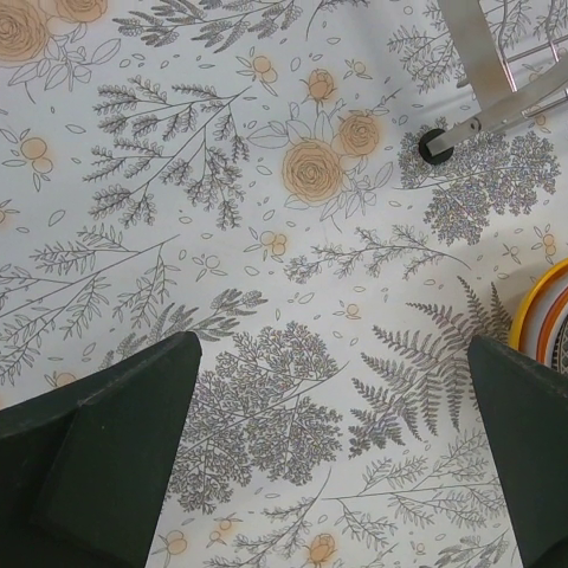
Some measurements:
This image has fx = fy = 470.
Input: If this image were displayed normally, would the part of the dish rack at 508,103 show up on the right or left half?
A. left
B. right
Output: B
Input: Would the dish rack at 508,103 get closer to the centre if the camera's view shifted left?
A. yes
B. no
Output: B
